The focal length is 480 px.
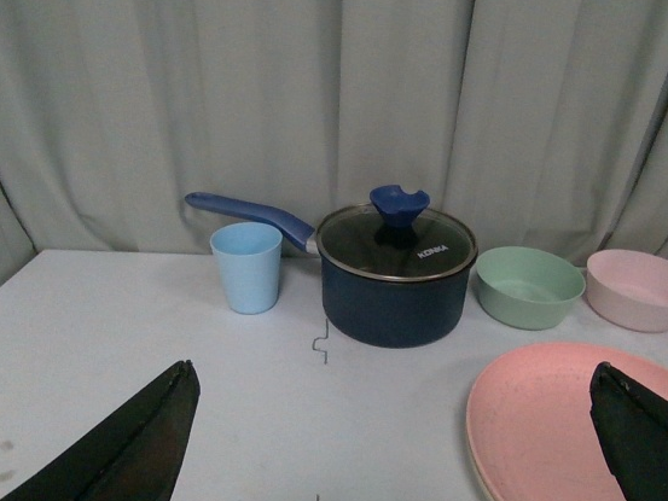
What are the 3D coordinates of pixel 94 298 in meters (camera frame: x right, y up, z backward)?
(-0.280, -0.057, -0.563)

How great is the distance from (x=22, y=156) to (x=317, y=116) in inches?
13.59

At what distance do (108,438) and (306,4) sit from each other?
475mm

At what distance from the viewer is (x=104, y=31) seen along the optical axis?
47.9 cm

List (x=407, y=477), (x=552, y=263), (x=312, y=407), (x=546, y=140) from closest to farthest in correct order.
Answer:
(x=407, y=477) < (x=312, y=407) < (x=546, y=140) < (x=552, y=263)

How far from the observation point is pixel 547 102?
0.500 metres

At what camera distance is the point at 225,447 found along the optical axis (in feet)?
1.263

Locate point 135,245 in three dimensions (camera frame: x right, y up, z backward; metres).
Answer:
(-0.264, 0.006, -0.646)

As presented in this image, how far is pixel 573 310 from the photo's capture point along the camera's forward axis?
1.818ft

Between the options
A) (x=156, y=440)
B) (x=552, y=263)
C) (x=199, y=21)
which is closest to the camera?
(x=156, y=440)

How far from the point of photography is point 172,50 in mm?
498

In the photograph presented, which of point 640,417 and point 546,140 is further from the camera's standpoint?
point 546,140

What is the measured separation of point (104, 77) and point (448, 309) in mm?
426

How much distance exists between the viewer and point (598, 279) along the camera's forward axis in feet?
1.904

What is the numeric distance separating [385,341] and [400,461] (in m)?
0.137

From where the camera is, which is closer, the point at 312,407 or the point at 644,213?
the point at 312,407

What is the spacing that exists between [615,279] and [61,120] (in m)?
0.683

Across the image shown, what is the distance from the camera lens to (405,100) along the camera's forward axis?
0.512 metres

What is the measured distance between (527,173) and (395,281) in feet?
0.747

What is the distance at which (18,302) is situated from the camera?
556 millimetres

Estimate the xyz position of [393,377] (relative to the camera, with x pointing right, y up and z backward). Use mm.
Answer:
(56, -121, -456)

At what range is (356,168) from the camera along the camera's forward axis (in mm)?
556

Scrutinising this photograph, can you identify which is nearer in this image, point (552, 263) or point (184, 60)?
point (184, 60)
